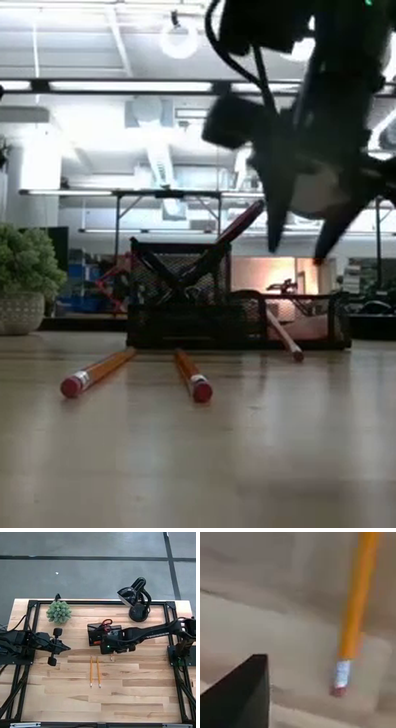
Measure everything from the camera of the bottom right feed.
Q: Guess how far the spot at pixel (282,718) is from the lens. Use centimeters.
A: That's 20.5 centimeters.
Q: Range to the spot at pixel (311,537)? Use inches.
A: I'd estimate 7.1 inches.
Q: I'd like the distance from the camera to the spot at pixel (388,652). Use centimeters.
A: About 18.5 centimeters from the camera.
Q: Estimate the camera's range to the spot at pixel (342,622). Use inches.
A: 7.3 inches or so.
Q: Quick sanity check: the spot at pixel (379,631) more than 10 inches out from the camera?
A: nope
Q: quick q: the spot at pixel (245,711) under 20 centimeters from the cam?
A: yep
